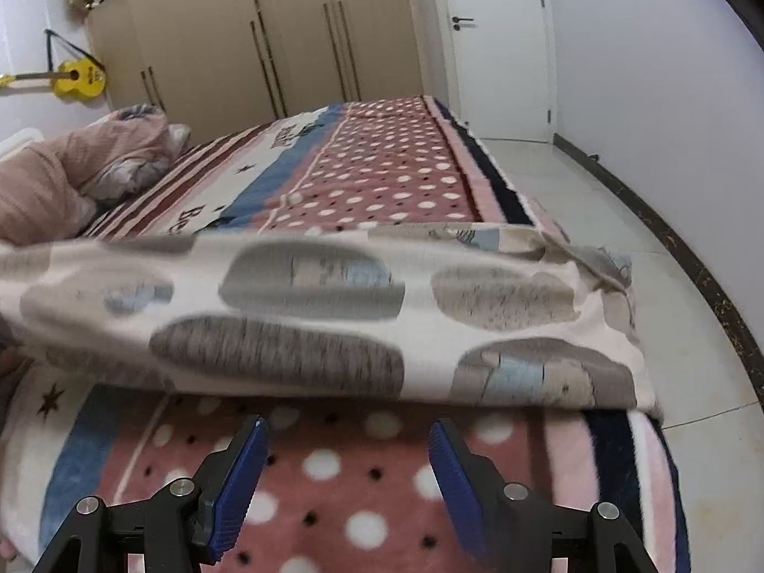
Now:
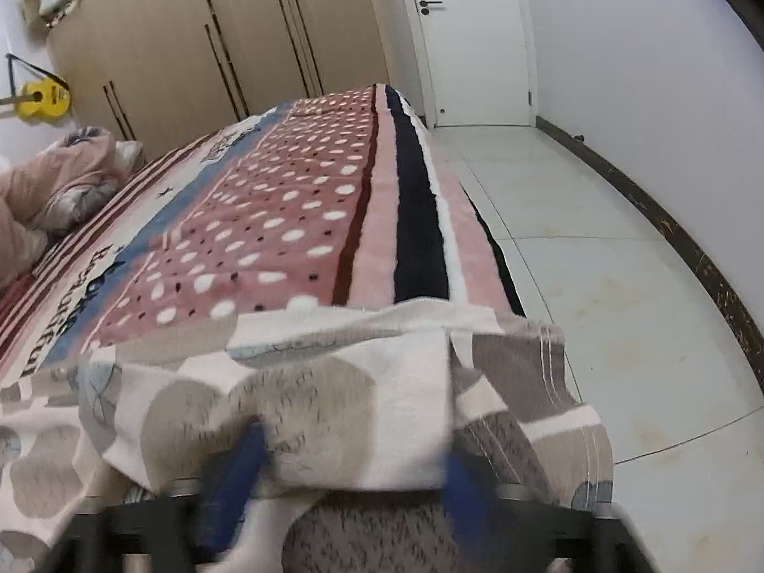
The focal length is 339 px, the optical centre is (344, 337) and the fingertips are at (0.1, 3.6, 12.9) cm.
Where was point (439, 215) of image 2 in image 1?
[522, 205]
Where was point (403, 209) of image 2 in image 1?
[498, 198]
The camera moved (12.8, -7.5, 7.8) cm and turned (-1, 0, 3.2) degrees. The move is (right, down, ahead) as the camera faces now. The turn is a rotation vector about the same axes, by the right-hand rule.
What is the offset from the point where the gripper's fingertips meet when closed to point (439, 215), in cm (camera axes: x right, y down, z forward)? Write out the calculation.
Match in image 1: (522, 205)
Lens distortion: too large to triangulate
Depth: about 26.8 cm
Right of the camera: about 8.1 cm
Down from the camera: about -10.4 cm
Offset = (right, down, depth) - fingertips = (8.1, -10.4, 26.8) - (0.1, 3.6, 12.9) = (8.0, -14.0, 13.9) cm
Is that point where the fingertips would close? no
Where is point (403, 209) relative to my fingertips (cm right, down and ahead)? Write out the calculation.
Match in image 1: (498, 198)
Lens distortion: too large to triangulate
Depth: about 27.9 cm
Right of the camera: about 5.1 cm
Down from the camera: about -11.2 cm
Offset = (right, down, depth) - fingertips = (5.1, -11.2, 27.9) - (0.1, 3.6, 12.9) = (5.0, -14.8, 15.0) cm
Is that point where the fingertips would close? no
